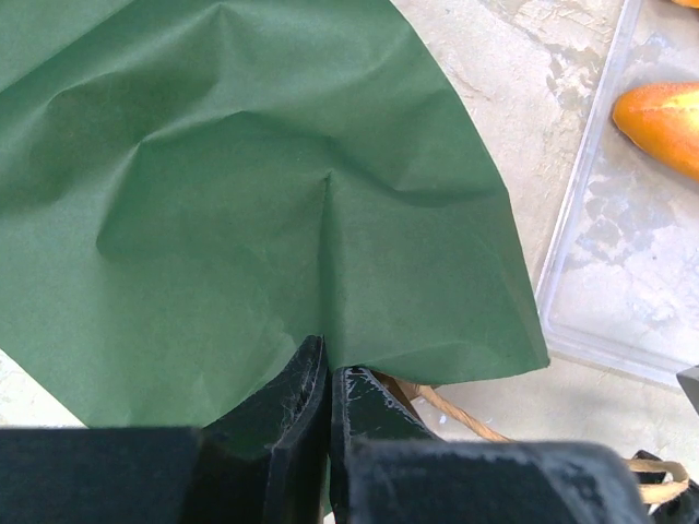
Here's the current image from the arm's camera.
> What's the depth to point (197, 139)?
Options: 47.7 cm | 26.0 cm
26.0 cm
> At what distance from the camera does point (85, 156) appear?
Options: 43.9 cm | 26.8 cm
26.8 cm
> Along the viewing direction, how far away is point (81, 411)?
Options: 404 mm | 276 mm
276 mm
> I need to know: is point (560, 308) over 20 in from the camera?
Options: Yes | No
No
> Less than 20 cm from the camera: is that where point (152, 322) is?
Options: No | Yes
No
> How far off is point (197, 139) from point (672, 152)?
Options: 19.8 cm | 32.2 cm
32.2 cm
